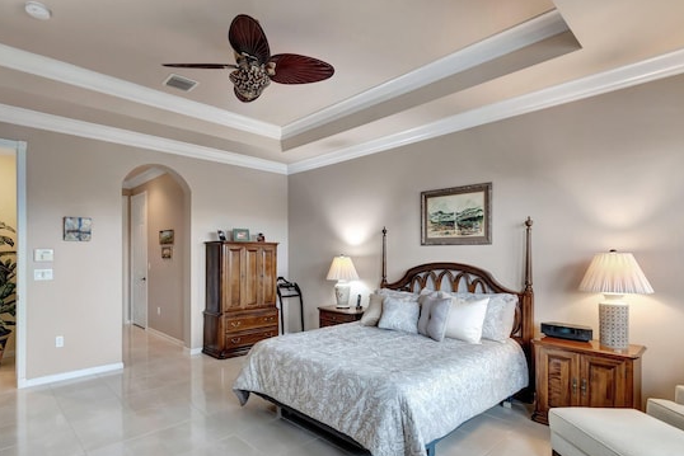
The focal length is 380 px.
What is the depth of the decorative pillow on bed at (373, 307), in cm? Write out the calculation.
Endpoints: (380, 292), (366, 326)
Real size ≈ 38.4 cm
Apparent size = √((380 − 366)² + (326 − 292)²) = 37 px
Distance from the camera = focal length × real size ÷ apparent size = 380 × 38.4 ÷ 37 = 394.4 cm
